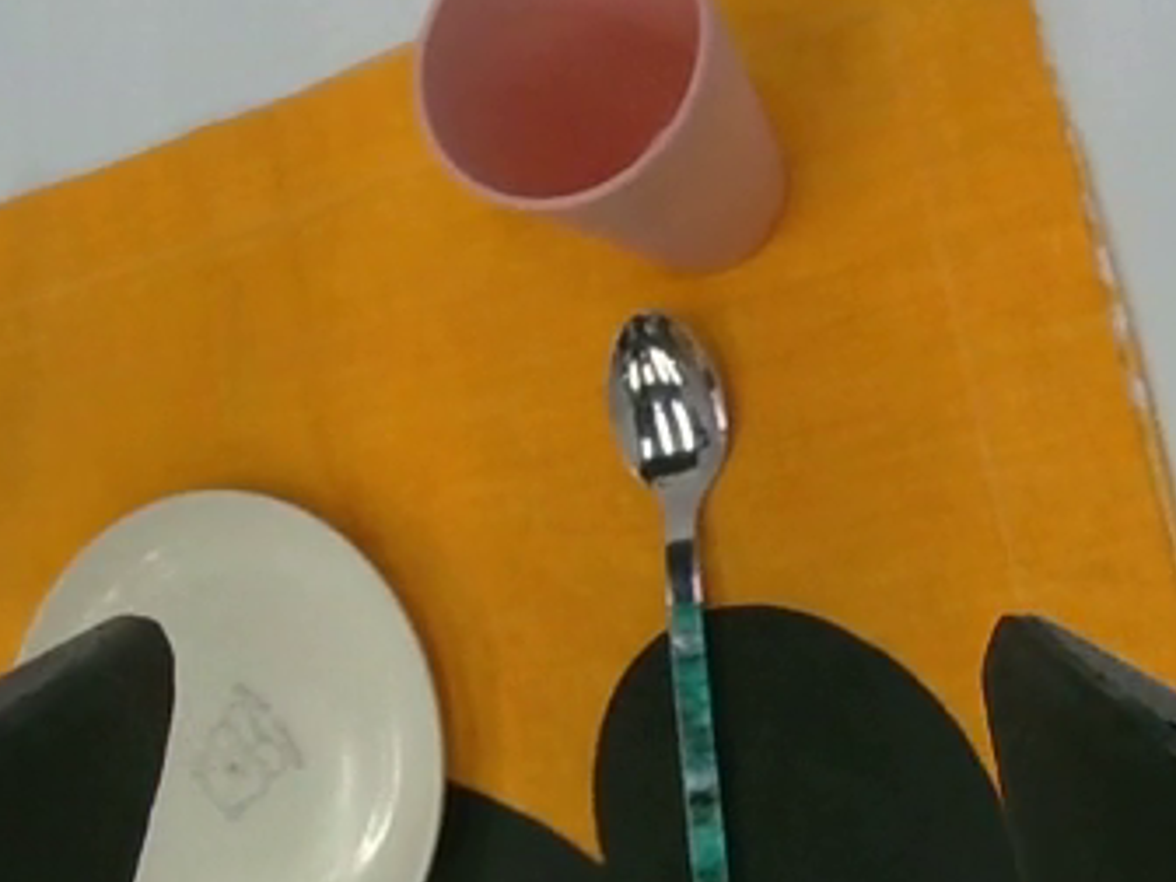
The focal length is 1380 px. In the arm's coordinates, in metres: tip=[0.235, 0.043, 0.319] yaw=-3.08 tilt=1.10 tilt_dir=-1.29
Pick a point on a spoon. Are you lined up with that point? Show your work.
Spoon: at (666, 407)
Spot straight below the gripper: (965, 676)
Offset right in the picture ≈ -0.090 m
Offset up in the picture ≈ 0.087 m
Picture right, in the arm's axes = (cos(yaw), sin(yaw)) = (cos(-3.08), sin(-3.08)) = (-0.998, -0.062)
Picture up, in the arm's axes = (-sin(yaw), cos(yaw)) = (0.062, -0.998)
Move = offset right × picture right + offset up × picture up = -0.090 × (-0.998, -0.062) + 0.087 × (0.062, -0.998) = (0.095, -0.081) m
New position = tip + move = (0.235, 0.043) + (0.095, -0.081) = (0.330, -0.038) m
Distance to move = √(0.095² + (-0.081)²) = 0.125 m
Lined up (within 0.02 m)? 0.125 ≥ 0.02, so no
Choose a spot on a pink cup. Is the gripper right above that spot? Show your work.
Pink cup: at (589, 99)
Spot straight below the gripper: (965, 676)
Offset right in the picture ≈ -0.105 m
Offset up in the picture ≈ 0.186 m
Picture right, in the arm's axes = (cos(yaw), sin(yaw)) = (cos(-3.08), sin(-3.08)) = (-0.998, -0.062)
Picture up, in the arm's axes = (-sin(yaw), cos(yaw)) = (0.062, -0.998)
Move = offset right × picture right + offset up × picture up = -0.105 × (-0.998, -0.062) + 0.186 × (0.062, -0.998) = (0.116, -0.179) m
New position = tip + move = (0.235, 0.043) + (0.116, -0.179) = (0.351, -0.136) m
Distance to move = √(0.116² + (-0.179)²) = 0.213 m
Lined up (within 0.02 m)? 0.213 ≥ 0.02, so no
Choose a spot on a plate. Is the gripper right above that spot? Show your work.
Plate: at (302, 785)
Spot straight below the gripper: (965, 676)
Offset right in the picture ≈ -0.243 m
Offset up in the picture ≈ -0.040 m
Picture right, in the arm's axes = (cos(yaw), sin(yaw)) = (cos(-3.08), sin(-3.08)) = (-0.998, -0.062)
Picture up, in the arm's axes = (-sin(yaw), cos(yaw)) = (0.062, -0.998)
Move = offset right × picture right + offset up × picture up = -0.243 × (-0.998, -0.062) + (-0.040) × (0.062, -0.998) = (0.240, 0.055) m
New position = tip + move = (0.235, 0.043) + (0.240, 0.055) = (0.475, 0.098) m
Distance to move = √(0.240² + 0.055²) = 0.246 m
Lined up (within 0.02 m)? 0.246 ≥ 0.02, so no
